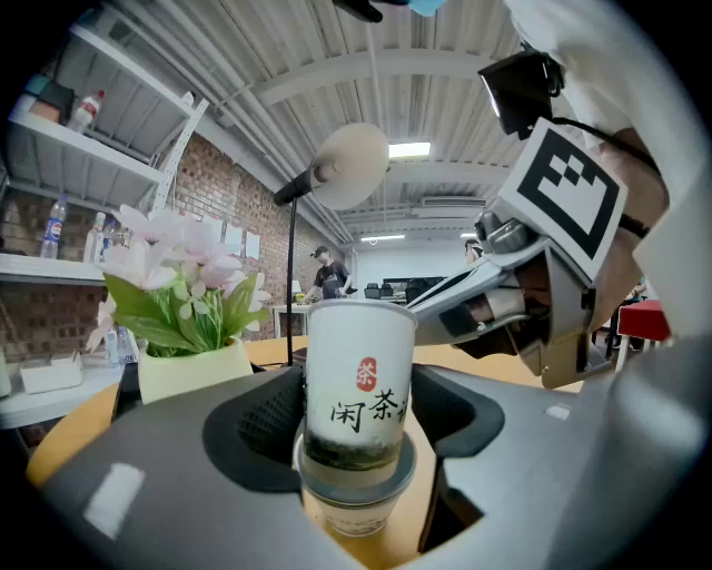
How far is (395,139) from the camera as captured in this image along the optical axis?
181.7 centimetres

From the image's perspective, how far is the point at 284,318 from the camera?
7.311 feet

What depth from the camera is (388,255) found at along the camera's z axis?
16.172 ft

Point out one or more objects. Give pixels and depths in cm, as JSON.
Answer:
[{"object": "nested cups", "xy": [359, 366], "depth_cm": 6.3}]

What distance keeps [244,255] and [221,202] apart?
591 mm

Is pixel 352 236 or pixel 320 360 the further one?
pixel 352 236

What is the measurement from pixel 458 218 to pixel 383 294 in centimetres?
286.7

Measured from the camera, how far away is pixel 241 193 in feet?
4.924

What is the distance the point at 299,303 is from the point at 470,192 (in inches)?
154.70

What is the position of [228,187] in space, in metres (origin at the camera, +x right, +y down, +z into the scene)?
(-1.262, -0.976, 1.318)

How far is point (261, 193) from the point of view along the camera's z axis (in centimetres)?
182.1

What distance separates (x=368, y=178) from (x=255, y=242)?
6.266 feet

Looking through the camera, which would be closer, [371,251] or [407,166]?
[407,166]

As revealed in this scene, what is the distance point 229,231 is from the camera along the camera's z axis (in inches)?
54.88

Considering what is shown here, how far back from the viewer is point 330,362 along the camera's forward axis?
0.067 meters

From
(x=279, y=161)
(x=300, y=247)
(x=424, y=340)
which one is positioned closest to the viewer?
(x=424, y=340)

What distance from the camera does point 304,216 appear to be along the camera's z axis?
2964 millimetres

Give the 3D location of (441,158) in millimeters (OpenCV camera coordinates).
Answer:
(1360, -1965, 2083)
